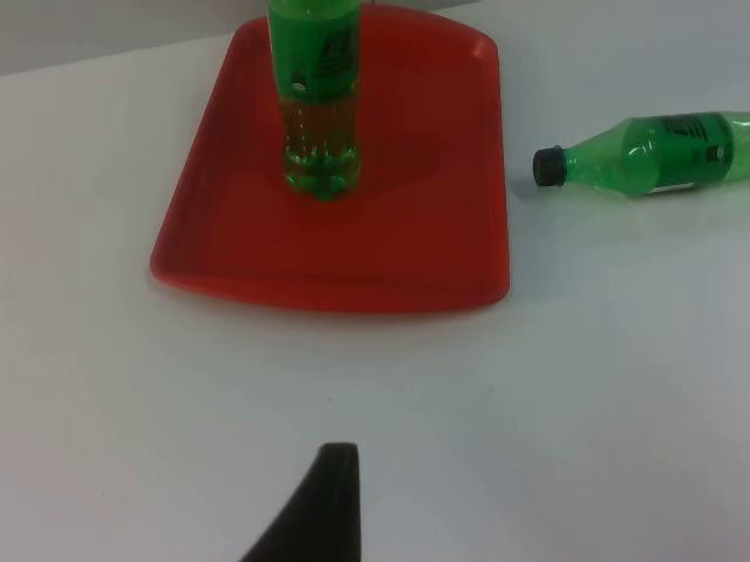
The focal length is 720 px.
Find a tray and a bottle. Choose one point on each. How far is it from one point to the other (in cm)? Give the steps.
Tray: at (415, 242), depth ≈ 54.1 cm
Bottle: at (649, 155), depth ≈ 54.2 cm
Gap in the image plane ≈ 18.7 cm
Depth gap = 54.2 - 54.1 = 0.1 cm
Total distance = √(gap in the image plane² + depth gap²) = √(18.7² + 0.1²) = 18.7 cm
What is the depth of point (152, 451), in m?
0.43
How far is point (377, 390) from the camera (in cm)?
45.9
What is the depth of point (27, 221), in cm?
54.7
